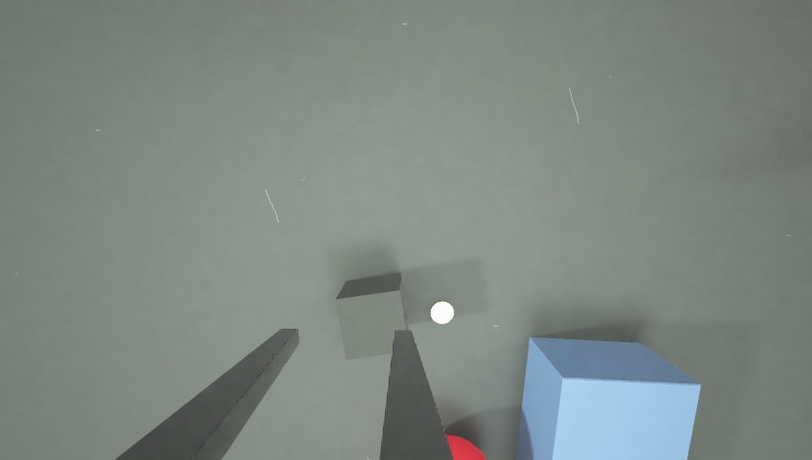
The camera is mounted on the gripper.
- Is point (67, 142) inside 19 inches of the manipulator's finger tips? (yes/no)
- yes
- Distance of the coin near (441, 311) from the gripper fingertips? Answer in inches.
- approx. 6.9 inches
- side-to-side offset of point (719, 20) from fingertips
Answer in inches.
- right by 9.8 inches
- Measure the sideways offset of the box near (604, 402) from the jaws. Answer in inches.
- right by 5.9 inches
- The block near (371, 314) — depth? Answer in inches.
- approx. 9.0 inches
- Compute the distance from the fingertips to point (426, 177). Answer in inches.
- approx. 6.9 inches
